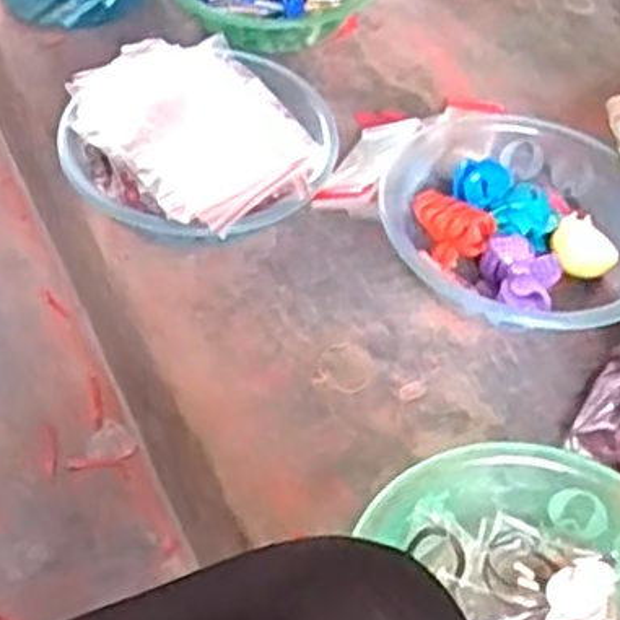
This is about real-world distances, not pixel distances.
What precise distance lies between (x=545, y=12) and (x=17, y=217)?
0.633 metres

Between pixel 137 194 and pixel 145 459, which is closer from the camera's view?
pixel 137 194

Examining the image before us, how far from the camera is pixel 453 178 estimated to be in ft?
2.833

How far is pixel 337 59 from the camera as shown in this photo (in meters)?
1.015

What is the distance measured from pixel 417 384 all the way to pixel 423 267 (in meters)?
0.093

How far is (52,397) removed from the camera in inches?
38.34

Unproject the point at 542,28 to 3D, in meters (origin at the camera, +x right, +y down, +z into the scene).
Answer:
(0.257, -0.311, 1.104)

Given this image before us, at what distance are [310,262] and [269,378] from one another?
0.415 ft

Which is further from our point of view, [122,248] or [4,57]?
[4,57]

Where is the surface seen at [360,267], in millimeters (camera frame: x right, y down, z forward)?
(43, -36, 854)

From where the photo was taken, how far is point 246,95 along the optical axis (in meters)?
0.833

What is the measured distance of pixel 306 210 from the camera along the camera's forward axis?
2.892ft

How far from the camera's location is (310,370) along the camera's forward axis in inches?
31.04

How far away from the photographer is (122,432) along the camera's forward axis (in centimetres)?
95.6

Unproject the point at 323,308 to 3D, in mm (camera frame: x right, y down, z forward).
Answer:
(10, -2, 827)

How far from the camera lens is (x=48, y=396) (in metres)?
0.975

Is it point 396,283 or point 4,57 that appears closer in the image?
point 396,283

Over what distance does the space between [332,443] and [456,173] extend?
0.872ft

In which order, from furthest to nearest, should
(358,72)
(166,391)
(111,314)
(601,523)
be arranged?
(358,72) > (111,314) > (166,391) > (601,523)

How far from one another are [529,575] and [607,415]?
0.155m

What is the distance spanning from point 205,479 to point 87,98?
341 millimetres

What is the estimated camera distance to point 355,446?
29.45 inches

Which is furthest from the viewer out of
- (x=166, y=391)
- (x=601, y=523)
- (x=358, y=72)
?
(x=358, y=72)
